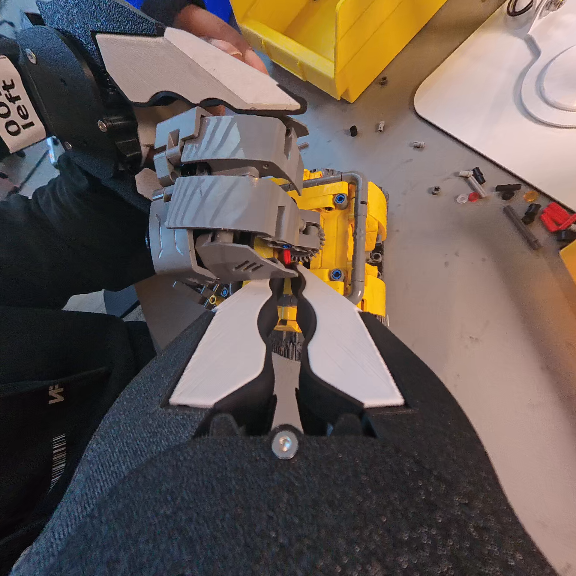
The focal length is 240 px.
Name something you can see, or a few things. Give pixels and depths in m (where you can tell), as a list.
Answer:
- yellow plastic bin (311, 46)
- grey table (436, 311): 0.217 m
- small red pin (286, 257)

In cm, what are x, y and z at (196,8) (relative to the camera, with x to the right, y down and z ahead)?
(-4.6, -14.0, 12.1)

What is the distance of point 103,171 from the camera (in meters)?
0.160

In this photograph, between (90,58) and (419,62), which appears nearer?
(90,58)

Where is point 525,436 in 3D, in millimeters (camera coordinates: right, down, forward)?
(177, 110, 180)

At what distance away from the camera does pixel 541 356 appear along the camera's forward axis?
18.4 cm

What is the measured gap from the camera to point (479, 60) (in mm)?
235

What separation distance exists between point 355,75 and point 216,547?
1.168ft

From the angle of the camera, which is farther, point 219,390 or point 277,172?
point 277,172

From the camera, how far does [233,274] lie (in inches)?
4.33

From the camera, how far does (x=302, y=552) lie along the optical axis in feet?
0.126

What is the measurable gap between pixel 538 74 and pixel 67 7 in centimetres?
33.6

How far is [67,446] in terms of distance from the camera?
0.235 metres

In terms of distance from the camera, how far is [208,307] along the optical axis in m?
0.201

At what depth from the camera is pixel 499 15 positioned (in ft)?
0.768

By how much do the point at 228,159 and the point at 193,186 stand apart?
0.74 inches

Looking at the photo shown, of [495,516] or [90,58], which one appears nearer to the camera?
[495,516]

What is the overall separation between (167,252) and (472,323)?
23.6 cm
